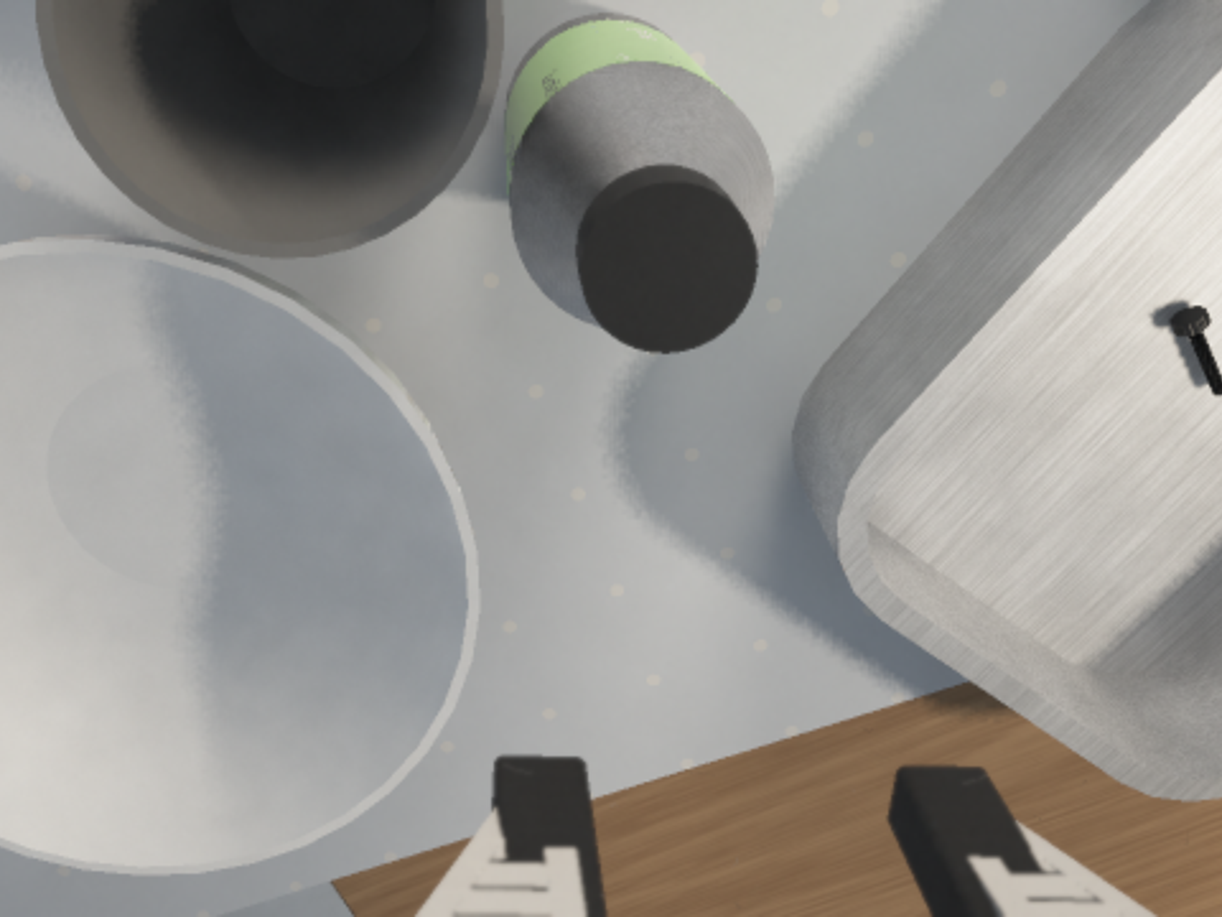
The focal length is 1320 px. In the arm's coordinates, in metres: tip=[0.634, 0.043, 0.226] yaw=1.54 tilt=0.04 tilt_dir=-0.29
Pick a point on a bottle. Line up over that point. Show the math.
Bottle: pixel (635, 184)
Where the gripper would land: (610, 312)
Error right in the picture: about 0.000 m
Error up in the picture: about 0.028 m
Picture right, in the arm's axes = (cos(yaw), sin(yaw)) = (cos(1.54), sin(1.54)) = (0.031, 1.000)
Picture up, in the arm's axes = (-sin(yaw), cos(yaw)) = (-1.000, 0.031)
Move = error right * picture right + error up * picture up = 0.000 * (0.031, 1.000) + 0.028 * (-1.000, 0.031) = (-0.028, 0.001) m
New position = tip + move = (0.634, 0.043) + (-0.028, 0.001) = (0.606, 0.044) m
Length of the move = sqrt((-0.028)^2 + 0.001^2) = 0.028 m
Lined up already (within 0.02 m)? 0.028 >= 0.02, so no
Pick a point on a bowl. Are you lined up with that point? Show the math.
Bowl: pixel (113, 554)
Where the gripper would land: (610, 312)
Error right in the picture: about -0.130 m
Error up in the picture: about -0.120 m
Picture right, in the arm's axes = (cos(yaw), sin(yaw)) = (cos(1.54), sin(1.54)) = (0.031, 1.000)
Picture up, in the arm's axes = (-sin(yaw), cos(yaw)) = (-1.000, 0.031)
Move = error right * picture right + error up * picture up = -0.130 * (0.031, 1.000) + (-0.120) * (-1.000, 0.031) = (0.116, -0.134) m
New position = tip + move = (0.634, 0.043) + (0.116, -0.134) = (0.750, -0.091) m
Length of the move = sqrt(0.116^2 + (-0.134)^2) = 0.177 m
Lined up (within 0.02 m)? 0.177 >= 0.02, so no
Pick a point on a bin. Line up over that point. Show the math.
Bin: pixel (1103, 421)
Where the gripper would land: (610, 312)
Error right in the picture: about 0.158 m
Error up in the picture: about -0.064 m
Picture right, in the arm's axes = (cos(yaw), sin(yaw)) = (cos(1.54), sin(1.54)) = (0.031, 1.000)
Picture up, in the arm's axes = (-sin(yaw), cos(yaw)) = (-1.000, 0.031)
Move = error right * picture right + error up * picture up = 0.158 * (0.031, 1.000) + (-0.064) * (-1.000, 0.031) = (0.069, 0.156) m
New position = tip + move = (0.634, 0.043) + (0.069, 0.156) = (0.703, 0.199) m
Length of the move = sqrt(0.069^2 + 0.156^2) = 0.171 m
Lined up already (within 0.02 m)? 0.171 >= 0.02, so no
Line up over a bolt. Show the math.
Bolt: pixel (1195, 332)
Where the gripper would land: (610, 312)
Error right in the picture: about 0.172 m
Error up in the picture: about -0.034 m
Picture right, in the arm's axes = (cos(yaw), sin(yaw)) = (cos(1.54), sin(1.54)) = (0.031, 1.000)
Picture up, in the arm's axes = (-sin(yaw), cos(yaw)) = (-1.000, 0.031)
Move = error right * picture right + error up * picture up = 0.172 * (0.031, 1.000) + (-0.034) * (-1.000, 0.031) = (0.039, 0.171) m
New position = tip + move = (0.634, 0.043) + (0.039, 0.171) = (0.673, 0.214) m
Length of the move = sqrt(0.039^2 + 0.171^2) = 0.175 m
Lined up already (within 0.02 m)? 0.175 >= 0.02, so no
